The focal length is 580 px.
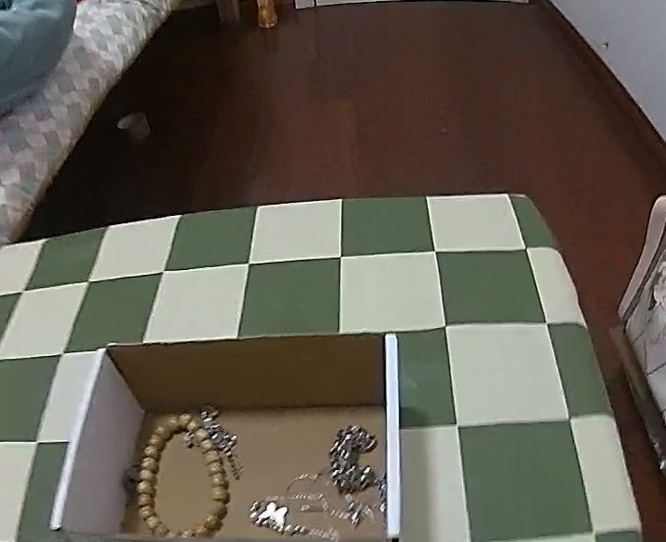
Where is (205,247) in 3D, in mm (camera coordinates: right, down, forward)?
(-112, -23, 498)

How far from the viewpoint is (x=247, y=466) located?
0.344 m

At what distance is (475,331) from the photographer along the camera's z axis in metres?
0.402

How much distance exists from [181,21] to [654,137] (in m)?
1.871

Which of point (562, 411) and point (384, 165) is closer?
point (562, 411)

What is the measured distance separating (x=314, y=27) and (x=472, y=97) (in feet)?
2.629

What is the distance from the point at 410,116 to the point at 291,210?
3.486 ft

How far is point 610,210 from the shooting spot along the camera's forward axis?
46.17 inches

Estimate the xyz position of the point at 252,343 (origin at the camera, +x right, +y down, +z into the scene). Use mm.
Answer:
(-46, 41, 328)

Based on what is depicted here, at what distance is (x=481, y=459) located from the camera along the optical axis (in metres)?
0.331

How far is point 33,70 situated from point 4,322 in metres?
0.422

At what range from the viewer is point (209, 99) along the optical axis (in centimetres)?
168.7

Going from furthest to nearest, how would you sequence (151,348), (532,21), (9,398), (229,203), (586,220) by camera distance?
(532,21) > (229,203) > (586,220) > (9,398) > (151,348)

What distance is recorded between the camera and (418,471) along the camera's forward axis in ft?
1.083

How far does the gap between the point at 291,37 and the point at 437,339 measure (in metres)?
1.842

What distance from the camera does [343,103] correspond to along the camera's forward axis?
1.572m

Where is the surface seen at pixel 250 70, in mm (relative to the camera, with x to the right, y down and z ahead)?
(-274, -664, 1805)

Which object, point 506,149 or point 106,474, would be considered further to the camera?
point 506,149

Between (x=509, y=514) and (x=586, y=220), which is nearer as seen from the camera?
(x=509, y=514)

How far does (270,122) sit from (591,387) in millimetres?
1312

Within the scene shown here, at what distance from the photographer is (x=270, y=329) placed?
0.424 meters

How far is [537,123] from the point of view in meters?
1.437

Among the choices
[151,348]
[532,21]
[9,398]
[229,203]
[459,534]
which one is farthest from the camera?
[532,21]
